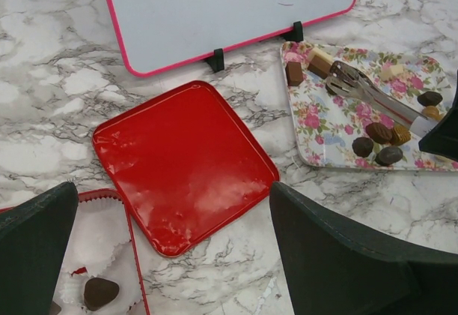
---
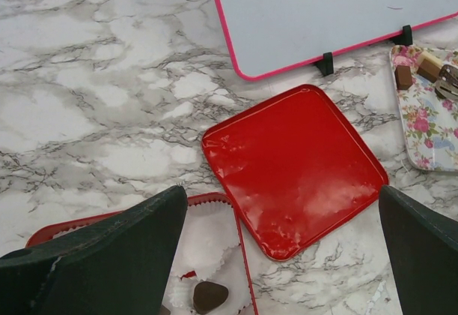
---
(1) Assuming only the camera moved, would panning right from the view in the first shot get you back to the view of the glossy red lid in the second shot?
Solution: no
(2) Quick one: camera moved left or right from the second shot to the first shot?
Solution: right
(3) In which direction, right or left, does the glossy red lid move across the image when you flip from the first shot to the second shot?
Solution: right
